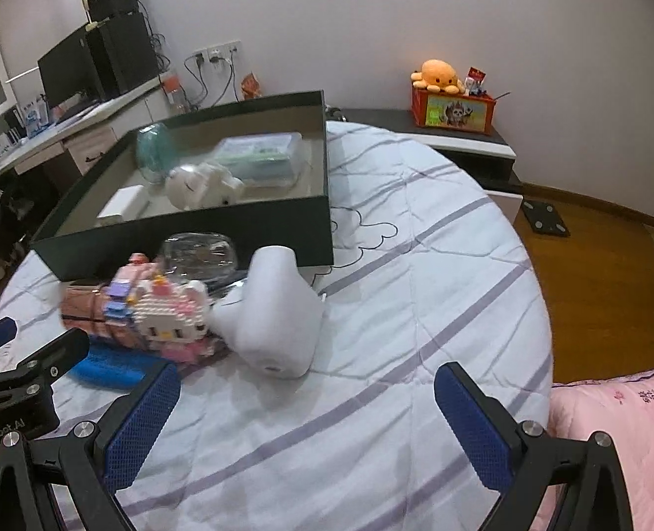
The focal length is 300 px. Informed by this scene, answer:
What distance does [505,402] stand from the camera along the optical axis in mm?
131

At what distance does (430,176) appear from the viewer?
27.2 centimetres

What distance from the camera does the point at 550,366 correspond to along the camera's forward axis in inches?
5.75

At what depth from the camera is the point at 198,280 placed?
6.08 inches

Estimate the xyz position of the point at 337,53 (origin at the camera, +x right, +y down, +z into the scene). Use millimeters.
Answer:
(63, -918, 1084)

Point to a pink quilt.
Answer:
(631, 434)

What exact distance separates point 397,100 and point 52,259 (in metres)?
1.393

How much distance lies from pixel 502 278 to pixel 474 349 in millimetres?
63

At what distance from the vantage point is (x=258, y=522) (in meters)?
0.100

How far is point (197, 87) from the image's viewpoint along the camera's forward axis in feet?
3.927

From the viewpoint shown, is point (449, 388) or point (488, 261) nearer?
point (449, 388)

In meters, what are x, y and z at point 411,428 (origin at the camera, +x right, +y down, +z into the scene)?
(0.043, 0.079, 0.130)

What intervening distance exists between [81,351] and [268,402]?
0.358 ft

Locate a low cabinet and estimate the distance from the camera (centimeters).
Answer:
(458, 138), 102.1 centimeters

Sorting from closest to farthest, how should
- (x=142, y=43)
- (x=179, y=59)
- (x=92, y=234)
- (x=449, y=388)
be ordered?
(x=449, y=388), (x=92, y=234), (x=142, y=43), (x=179, y=59)

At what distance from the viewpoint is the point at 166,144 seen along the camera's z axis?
29.3cm

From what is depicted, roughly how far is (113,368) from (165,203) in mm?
189

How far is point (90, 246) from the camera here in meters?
0.188

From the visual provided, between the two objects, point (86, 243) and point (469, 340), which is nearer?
point (469, 340)
